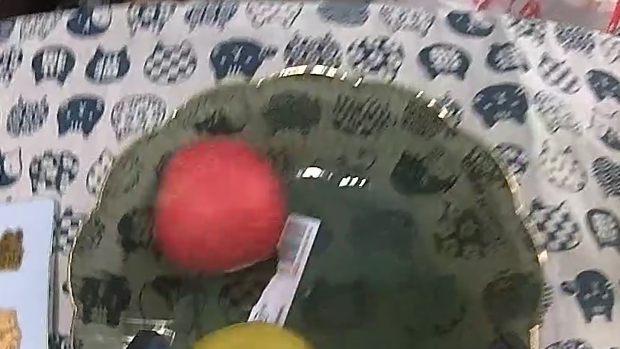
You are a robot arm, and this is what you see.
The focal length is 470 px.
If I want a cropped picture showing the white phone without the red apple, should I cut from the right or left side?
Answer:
Right.
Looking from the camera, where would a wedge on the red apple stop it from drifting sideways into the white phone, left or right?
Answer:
Left.
